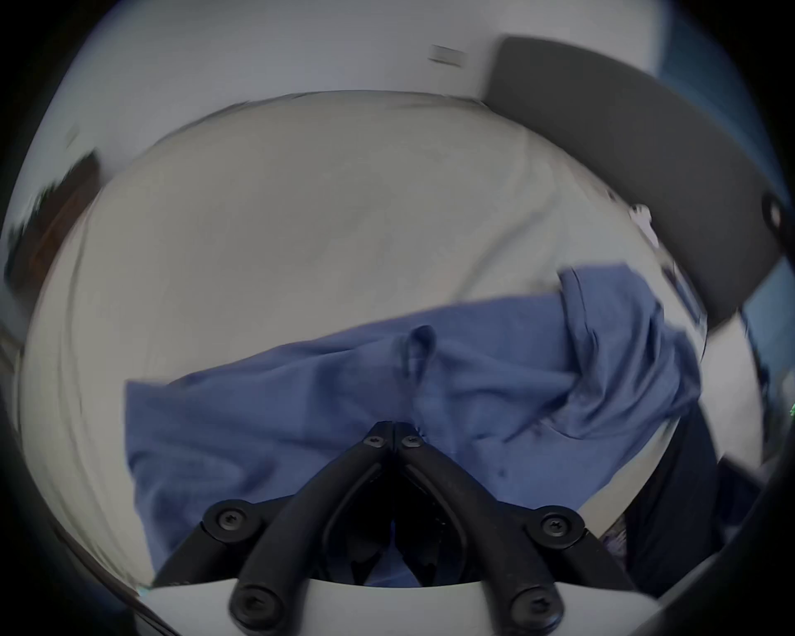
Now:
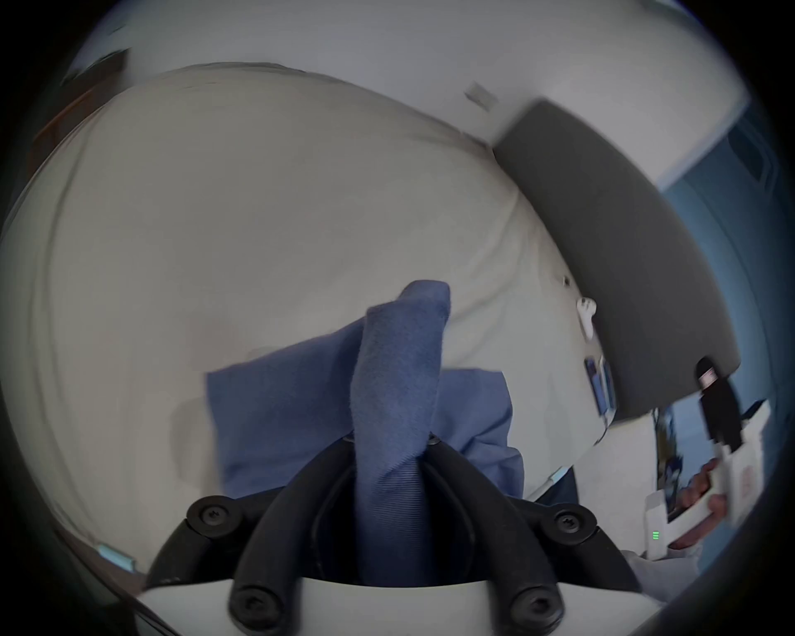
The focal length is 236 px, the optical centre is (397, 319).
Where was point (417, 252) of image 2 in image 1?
[435, 178]
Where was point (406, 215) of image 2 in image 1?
[412, 154]
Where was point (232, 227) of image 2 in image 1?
[231, 210]
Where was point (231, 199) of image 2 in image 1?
[227, 192]
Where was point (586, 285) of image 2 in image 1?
[630, 195]
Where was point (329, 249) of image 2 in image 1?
[333, 194]
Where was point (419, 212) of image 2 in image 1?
[425, 150]
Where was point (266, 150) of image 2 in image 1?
[254, 152]
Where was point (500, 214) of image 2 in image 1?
[513, 143]
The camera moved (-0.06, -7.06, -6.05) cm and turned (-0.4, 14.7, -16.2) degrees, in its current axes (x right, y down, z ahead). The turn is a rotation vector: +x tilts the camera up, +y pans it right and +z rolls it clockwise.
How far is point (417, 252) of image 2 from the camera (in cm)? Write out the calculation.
Match in image 1: (435, 178)
Lens distortion: too large to triangulate
Estimated depth ≈ 32.4 cm
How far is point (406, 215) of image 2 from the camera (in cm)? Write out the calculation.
Match in image 1: (412, 154)
Lens distortion: too large to triangulate
Estimated depth ≈ 35.2 cm
